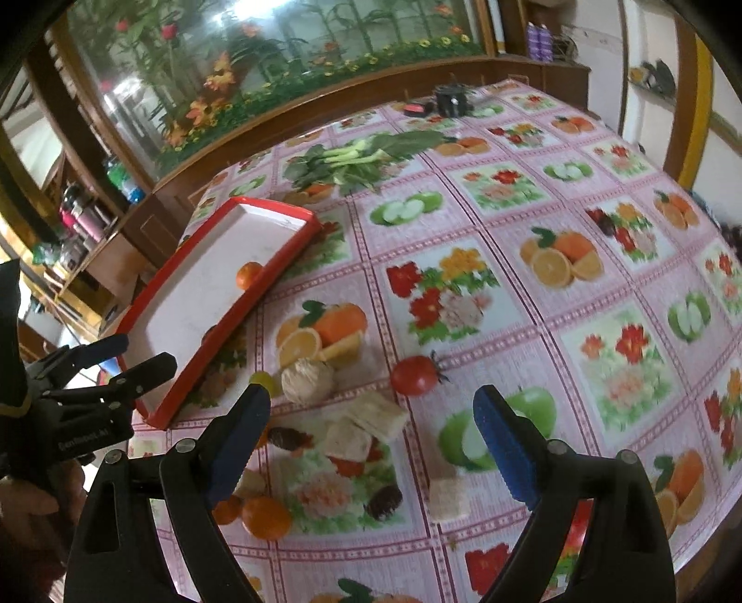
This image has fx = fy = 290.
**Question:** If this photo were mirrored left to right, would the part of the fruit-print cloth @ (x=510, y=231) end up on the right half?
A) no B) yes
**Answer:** A) no

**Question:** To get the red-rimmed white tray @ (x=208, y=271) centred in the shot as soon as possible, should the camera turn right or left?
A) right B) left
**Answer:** B) left

